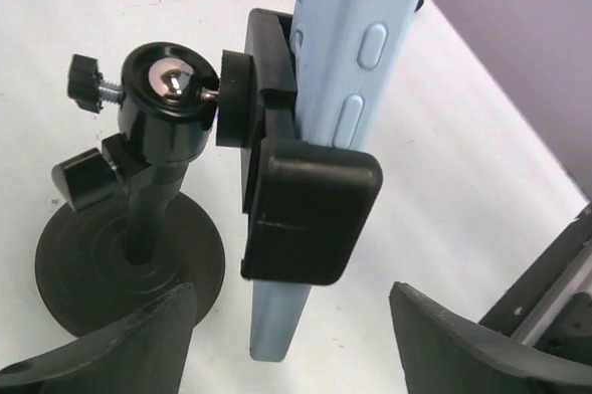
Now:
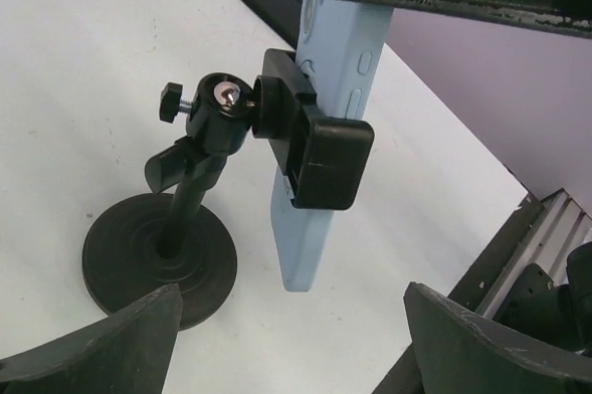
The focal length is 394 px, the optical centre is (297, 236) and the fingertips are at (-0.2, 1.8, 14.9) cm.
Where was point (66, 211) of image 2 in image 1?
[25, 199]
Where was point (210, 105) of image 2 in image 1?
[139, 96]
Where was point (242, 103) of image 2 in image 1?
[194, 92]
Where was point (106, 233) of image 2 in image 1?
[64, 232]
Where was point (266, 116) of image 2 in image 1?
[227, 116]
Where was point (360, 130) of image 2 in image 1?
[353, 168]
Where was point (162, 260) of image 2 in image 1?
[131, 267]
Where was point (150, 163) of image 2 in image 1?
[55, 173]
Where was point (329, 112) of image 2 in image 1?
[306, 130]
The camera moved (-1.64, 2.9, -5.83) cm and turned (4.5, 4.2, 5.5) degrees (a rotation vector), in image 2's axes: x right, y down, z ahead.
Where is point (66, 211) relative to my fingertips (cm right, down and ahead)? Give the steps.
In image 1: (25, 199)
Lens distortion: small
Without the rotation = (25, 199) rotated by (-4.5, -4.2, -5.5) degrees = (-20, 258)
Parallax in x = -20 - 66 = -86 px
Pixels from centre = -20 - 297 = -317 px
Depth = (focal length × move right - pixels from centre × move ahead) / parallax = (394 × (-1.64) - (-317) × (-5.83)) / (-86) = (-646.16 - 1848.11) / (-86) = -2494.27 / (-86) = 29.0 cm
Right of the camera = (x - centre x) × depth / focal length = (66 - 297) × 29.0 / 394 = -17.0 cm
Down from the camera = (y - centre y) × depth / focal length = (211 - 236) × 29.0 / 394 = -1.8 cm
From the fingertips = (right, down, depth) - fingertips = (-17.0, -1.8, 29.0) - (-0.2, 1.8, 14.9) = (-16.8, -3.6, 14.1) cm
Between the fingers? no
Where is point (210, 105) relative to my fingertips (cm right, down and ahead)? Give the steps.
In image 1: (139, 96)
Lens distortion: small
Without the rotation = (139, 96) rotated by (-4.5, -4.2, -5.5) degrees = (97, 143)
Parallax in x = 97 - 210 = -113 px
Pixels from centre = 97 - 297 = -200 px
Depth = (focal length × move right - pixels from centre × move ahead) / parallax = (394 × (-1.64) - (-200) × (-5.83)) / (-113) = (-646.16 - 1166) / (-113) = -1812.16 / (-113) = 16.0 cm
Right of the camera = (x - centre x) × depth / focal length = (210 - 297) × 16.0 / 394 = -3.5 cm
Down from the camera = (y - centre y) × depth / focal length = (105 - 236) × 16.0 / 394 = -5.3 cm
From the fingertips = (right, down, depth) - fingertips = (-3.5, -5.3, 16.0) - (-0.2, 1.8, 14.9) = (-3.3, -7.1, 1.1) cm
Between the fingers? no
